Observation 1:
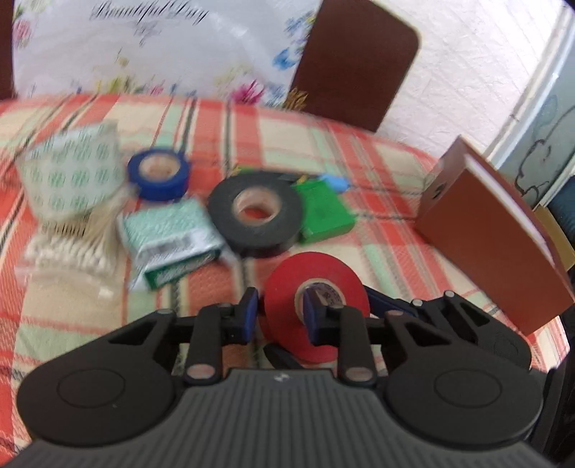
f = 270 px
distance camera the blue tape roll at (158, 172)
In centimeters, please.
about 20.2cm
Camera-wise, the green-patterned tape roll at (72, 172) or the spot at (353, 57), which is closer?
the green-patterned tape roll at (72, 172)
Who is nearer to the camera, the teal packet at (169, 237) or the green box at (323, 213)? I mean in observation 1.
the teal packet
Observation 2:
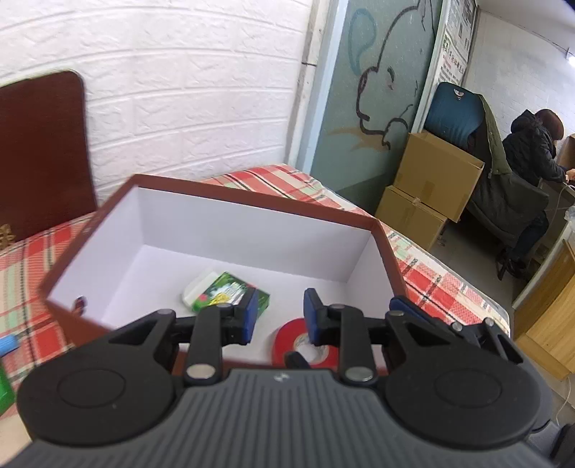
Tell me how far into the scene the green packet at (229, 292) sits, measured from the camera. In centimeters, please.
about 28.0cm
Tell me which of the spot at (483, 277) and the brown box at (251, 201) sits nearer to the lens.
the brown box at (251, 201)
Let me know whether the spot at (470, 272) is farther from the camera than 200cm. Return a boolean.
false
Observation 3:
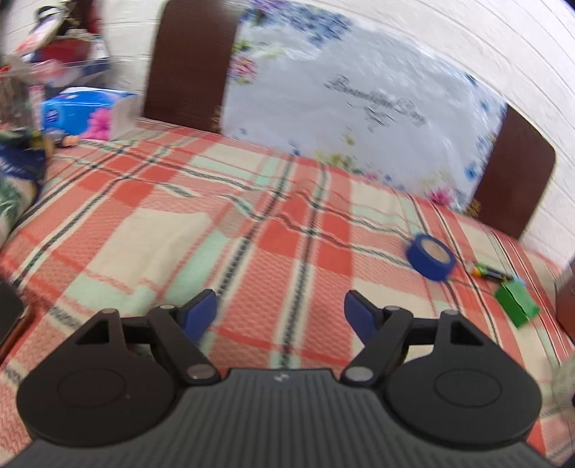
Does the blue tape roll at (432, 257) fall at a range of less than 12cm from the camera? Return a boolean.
false
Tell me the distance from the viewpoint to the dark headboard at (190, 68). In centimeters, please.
about 37.6cm
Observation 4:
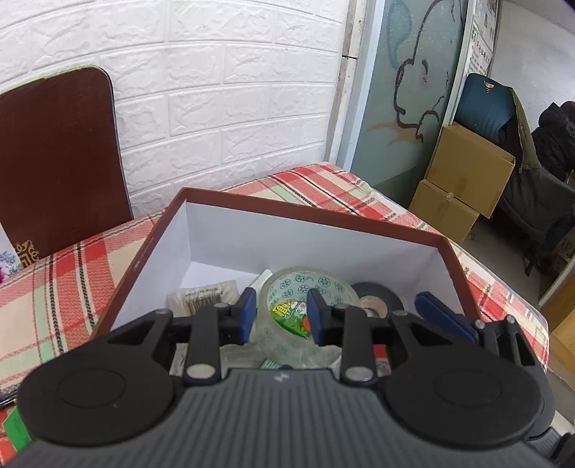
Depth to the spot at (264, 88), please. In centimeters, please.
about 43.9cm
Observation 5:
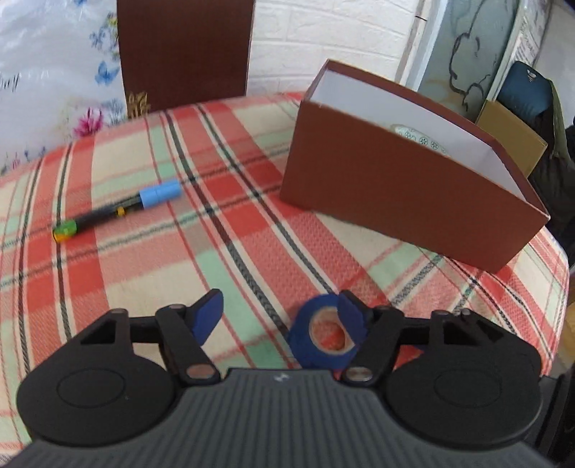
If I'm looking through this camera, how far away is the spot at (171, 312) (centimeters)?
about 9.0cm
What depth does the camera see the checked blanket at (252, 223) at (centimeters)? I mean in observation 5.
about 24.1cm
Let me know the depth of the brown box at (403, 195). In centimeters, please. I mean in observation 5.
about 21.2cm
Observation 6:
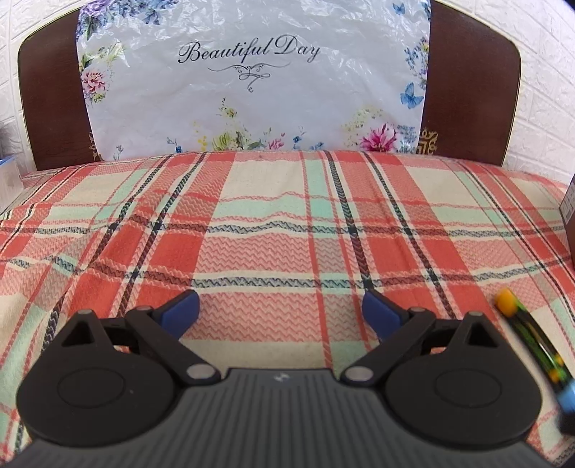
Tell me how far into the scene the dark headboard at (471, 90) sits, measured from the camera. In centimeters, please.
about 28.4cm
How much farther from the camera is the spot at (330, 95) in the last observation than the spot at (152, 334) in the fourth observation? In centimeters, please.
22.6cm
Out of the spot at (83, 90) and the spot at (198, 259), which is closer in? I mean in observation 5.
the spot at (198, 259)
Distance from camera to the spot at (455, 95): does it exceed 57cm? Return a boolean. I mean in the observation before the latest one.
true
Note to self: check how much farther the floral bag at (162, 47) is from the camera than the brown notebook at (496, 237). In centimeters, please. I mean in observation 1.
about 4.8cm
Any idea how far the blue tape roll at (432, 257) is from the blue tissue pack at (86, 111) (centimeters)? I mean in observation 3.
about 44.6cm
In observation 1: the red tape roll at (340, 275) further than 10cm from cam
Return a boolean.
true
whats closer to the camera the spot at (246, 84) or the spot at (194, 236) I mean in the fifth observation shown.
the spot at (194, 236)
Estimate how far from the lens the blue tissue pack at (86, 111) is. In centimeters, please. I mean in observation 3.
about 25.9cm
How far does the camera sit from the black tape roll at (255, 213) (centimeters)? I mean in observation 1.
about 21.7cm
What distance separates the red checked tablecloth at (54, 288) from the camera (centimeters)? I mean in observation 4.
about 24.3cm
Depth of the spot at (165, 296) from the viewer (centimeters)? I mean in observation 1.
about 15.7cm
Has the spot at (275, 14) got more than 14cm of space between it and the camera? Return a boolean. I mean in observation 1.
true
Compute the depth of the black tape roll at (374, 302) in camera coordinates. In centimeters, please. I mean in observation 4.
about 28.6cm
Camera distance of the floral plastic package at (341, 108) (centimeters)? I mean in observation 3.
about 38.1cm
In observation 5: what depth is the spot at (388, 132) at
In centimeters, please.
about 17.5cm
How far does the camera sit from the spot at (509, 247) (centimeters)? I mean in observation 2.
about 120.4cm
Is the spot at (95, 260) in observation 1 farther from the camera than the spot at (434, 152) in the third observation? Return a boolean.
false
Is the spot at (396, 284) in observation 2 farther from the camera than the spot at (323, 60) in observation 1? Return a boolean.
false
